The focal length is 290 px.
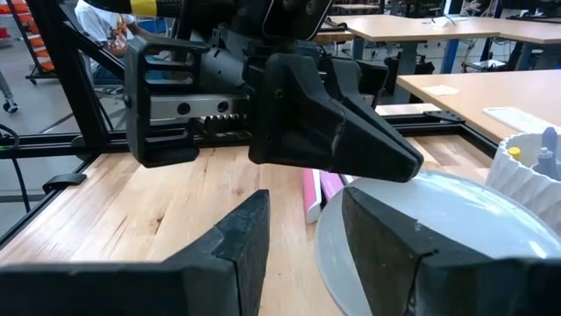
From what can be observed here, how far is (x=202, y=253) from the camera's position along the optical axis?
6.1 cm

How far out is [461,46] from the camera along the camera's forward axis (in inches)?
131.00

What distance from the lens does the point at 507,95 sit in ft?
2.557

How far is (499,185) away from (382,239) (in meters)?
0.264

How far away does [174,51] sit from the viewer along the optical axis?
4.53 inches

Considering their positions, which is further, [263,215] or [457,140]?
[457,140]

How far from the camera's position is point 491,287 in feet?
0.132

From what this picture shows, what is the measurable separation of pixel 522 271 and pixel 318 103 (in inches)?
4.09

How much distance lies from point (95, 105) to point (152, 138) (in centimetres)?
49.2

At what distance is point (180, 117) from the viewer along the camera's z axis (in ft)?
0.418

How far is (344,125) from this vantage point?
0.418 ft

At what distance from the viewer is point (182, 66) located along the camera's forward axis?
12.4cm

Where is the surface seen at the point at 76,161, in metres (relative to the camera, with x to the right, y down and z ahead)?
(-0.390, 0.009, 0.541)

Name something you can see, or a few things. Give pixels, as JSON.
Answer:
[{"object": "dome", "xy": [456, 237]}]

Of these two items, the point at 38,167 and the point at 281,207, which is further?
the point at 38,167

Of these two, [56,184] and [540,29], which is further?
[540,29]

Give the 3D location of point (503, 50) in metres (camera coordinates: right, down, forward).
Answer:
(2.581, -1.215, 3.228)

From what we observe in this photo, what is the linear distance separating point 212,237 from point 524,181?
284mm
